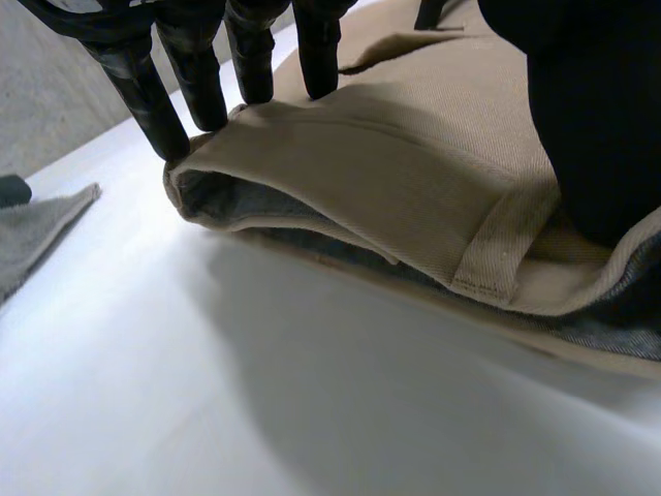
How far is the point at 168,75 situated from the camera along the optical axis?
1.896 feet

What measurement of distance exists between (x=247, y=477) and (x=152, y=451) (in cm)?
3.6

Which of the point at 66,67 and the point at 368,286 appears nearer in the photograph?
the point at 368,286

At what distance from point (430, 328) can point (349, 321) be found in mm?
28

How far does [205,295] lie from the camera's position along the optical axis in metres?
0.176

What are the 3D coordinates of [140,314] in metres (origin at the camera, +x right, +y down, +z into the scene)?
(-0.085, 0.028, 0.180)

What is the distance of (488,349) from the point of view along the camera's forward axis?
12.1 cm

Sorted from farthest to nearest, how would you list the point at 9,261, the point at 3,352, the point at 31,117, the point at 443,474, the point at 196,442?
1. the point at 31,117
2. the point at 9,261
3. the point at 3,352
4. the point at 196,442
5. the point at 443,474

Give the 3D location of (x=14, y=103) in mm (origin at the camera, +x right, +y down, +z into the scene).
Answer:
(-387, -181, 491)

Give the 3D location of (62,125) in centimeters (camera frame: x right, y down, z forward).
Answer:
(-35.2, -16.5, 52.6)

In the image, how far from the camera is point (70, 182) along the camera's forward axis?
0.401 meters

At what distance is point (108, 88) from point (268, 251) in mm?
499

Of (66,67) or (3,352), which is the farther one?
(66,67)

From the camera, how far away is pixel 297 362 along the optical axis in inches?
5.32

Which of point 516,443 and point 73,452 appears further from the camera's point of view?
point 73,452

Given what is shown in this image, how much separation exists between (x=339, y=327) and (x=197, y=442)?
57 millimetres

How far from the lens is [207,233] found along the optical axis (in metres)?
0.216

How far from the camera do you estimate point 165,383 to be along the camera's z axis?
144 millimetres

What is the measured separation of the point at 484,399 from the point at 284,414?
58 mm

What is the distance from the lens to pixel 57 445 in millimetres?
139

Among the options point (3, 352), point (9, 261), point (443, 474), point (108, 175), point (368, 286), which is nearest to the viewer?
point (443, 474)

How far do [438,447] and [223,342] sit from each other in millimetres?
84

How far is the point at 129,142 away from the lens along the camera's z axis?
435mm
